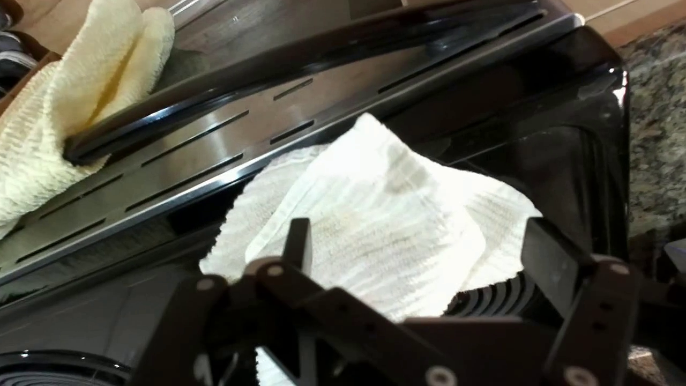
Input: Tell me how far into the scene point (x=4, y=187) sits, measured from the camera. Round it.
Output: 31 cm
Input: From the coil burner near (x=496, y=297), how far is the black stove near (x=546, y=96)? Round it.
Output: 20 cm
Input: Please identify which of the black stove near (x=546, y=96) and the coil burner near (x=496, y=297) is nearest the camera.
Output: the black stove
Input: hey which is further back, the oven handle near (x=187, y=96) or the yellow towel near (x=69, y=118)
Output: the yellow towel
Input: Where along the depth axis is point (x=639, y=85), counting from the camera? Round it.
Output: 27 cm
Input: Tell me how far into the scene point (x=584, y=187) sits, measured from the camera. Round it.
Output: 25 cm
